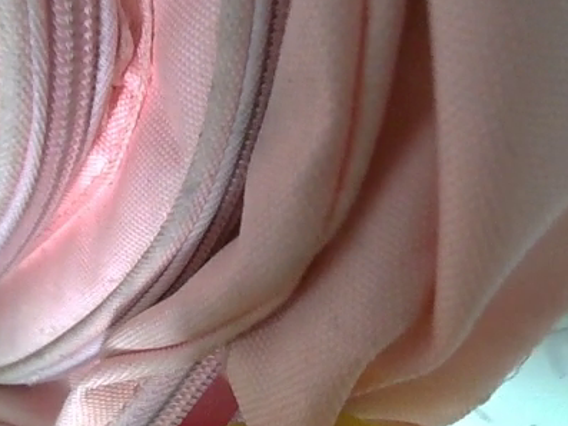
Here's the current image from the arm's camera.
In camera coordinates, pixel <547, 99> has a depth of 2.2 inches.
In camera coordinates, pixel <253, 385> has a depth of 2.7 inches.
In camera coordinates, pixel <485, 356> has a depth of 3.3 inches.
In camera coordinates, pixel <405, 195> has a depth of 2.5 inches.
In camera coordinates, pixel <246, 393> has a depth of 2.7 inches.
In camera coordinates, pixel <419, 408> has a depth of 3.4 inches.
